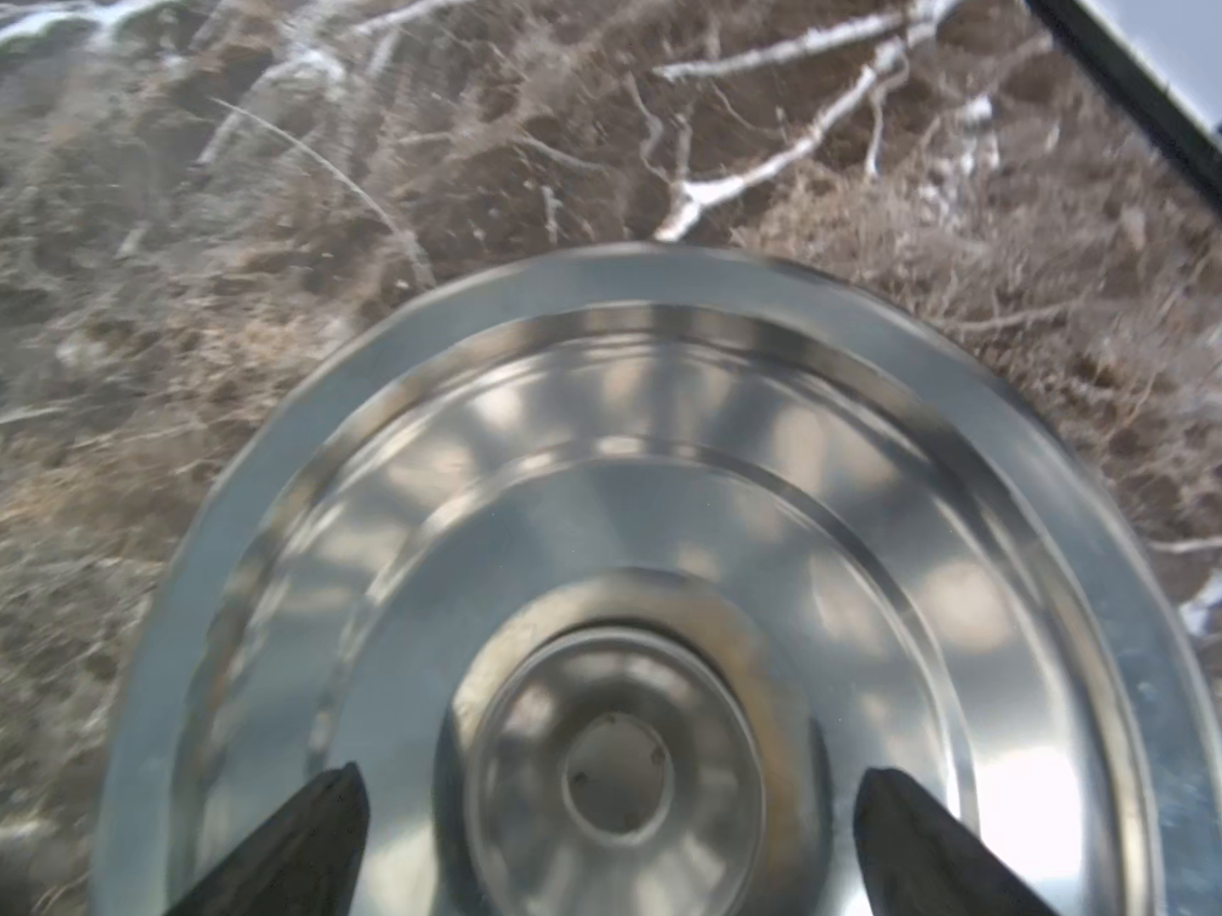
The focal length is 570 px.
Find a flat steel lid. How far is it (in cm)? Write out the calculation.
Position in the image: (588, 438)
Endpoints: (154, 603), (1168, 603)
Apparent span = 1168 − 154 = 1014 px
Real span ≈ 25.0 cm
Distance from the camera = focal length × real span ÷ apparent span = 570 × 25.0 ÷ 1014 = 14.1 cm
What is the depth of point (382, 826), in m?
0.130
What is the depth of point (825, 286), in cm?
15.8
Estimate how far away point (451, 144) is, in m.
0.187
